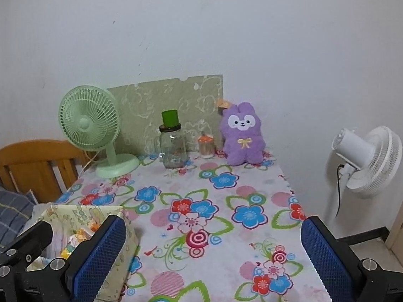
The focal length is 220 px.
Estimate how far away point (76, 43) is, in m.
0.67
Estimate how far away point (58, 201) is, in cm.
55.7
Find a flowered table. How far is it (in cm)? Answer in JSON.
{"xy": [214, 232], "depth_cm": 43.6}
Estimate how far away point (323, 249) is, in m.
0.09
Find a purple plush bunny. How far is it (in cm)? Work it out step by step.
Location: (243, 134)
Edge pixels: (223, 137), (261, 132)
Size in pixels = √((261 − 223)² + (137 − 132)²) = 38 px
Physical size ≈ 12.7 cm
Depth = focal length × physical size ÷ size in pixels = 220 × 12.7 ÷ 38 = 73.5 cm
